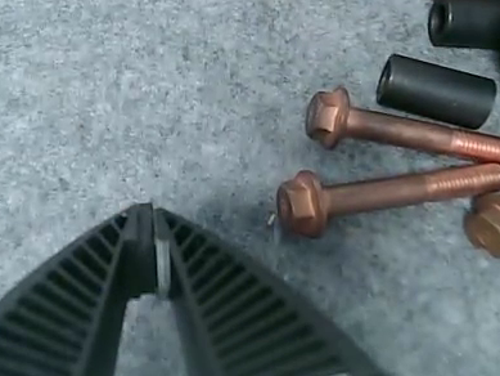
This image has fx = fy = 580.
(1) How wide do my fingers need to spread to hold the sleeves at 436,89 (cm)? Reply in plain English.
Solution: The sleeves at 436,89 is approximately 1.8 centimetres in width.
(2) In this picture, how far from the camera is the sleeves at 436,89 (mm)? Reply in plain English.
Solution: Seen from the camera, the sleeves at 436,89 lies at a depth of 190 millimetres.
